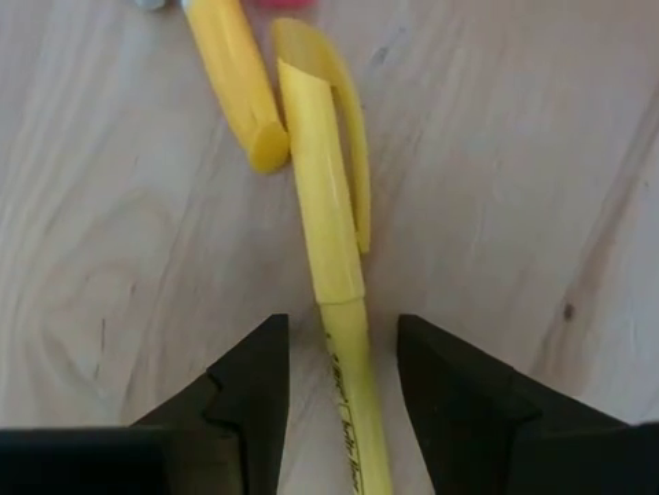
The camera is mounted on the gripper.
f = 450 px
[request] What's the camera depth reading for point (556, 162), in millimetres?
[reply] 104
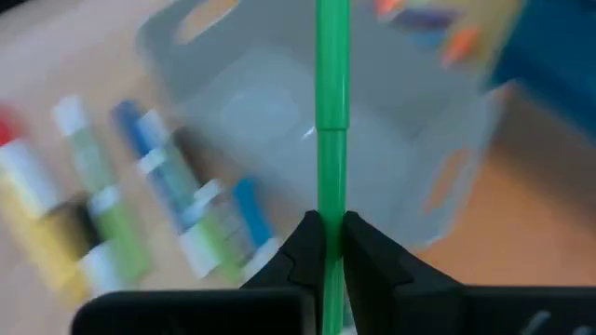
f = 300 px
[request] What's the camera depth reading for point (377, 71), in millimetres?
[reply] 238
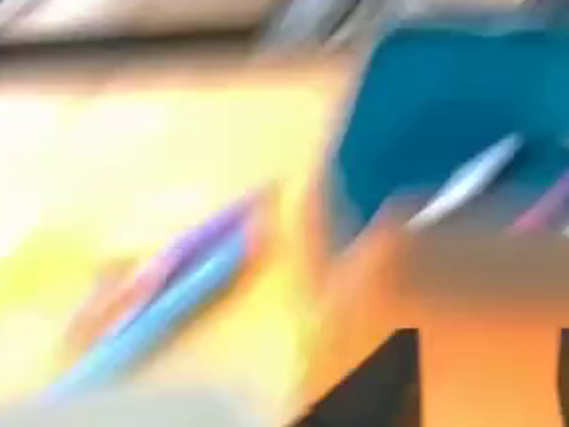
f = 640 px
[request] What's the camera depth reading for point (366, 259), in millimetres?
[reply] 283
